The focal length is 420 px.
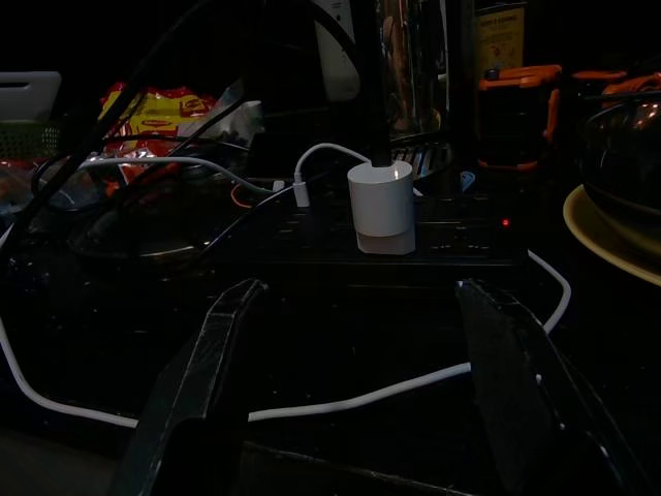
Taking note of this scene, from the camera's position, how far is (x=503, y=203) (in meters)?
0.265

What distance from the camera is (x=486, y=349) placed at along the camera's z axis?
0.091 metres

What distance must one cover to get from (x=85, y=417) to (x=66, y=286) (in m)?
0.162

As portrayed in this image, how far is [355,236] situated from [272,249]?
0.055 meters

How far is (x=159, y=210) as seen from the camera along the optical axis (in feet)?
1.321

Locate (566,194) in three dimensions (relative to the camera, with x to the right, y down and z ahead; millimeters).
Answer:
(184, -39, 333)

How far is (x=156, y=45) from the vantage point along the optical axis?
0.178m

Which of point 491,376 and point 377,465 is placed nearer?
point 491,376

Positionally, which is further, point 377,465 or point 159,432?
point 377,465

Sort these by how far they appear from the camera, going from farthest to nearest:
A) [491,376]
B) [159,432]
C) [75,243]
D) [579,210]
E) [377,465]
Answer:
[75,243] → [579,210] → [377,465] → [491,376] → [159,432]

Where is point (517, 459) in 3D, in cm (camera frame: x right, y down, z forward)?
(3.2, 3.8, 7.3)

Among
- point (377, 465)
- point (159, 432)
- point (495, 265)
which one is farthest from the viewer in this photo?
point (495, 265)

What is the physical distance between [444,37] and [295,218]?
226 mm

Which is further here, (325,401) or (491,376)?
(325,401)

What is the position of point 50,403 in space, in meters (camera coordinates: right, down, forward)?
(-0.135, 0.076, 0.198)

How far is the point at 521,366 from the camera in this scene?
0.075 metres

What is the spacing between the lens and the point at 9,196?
45.9 cm

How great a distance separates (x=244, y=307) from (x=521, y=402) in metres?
0.056

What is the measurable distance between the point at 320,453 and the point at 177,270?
0.652 ft

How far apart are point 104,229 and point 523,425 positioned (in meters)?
0.411

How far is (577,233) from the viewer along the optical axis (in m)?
0.240

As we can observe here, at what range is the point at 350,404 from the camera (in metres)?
0.170

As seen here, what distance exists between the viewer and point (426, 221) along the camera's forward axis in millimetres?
261
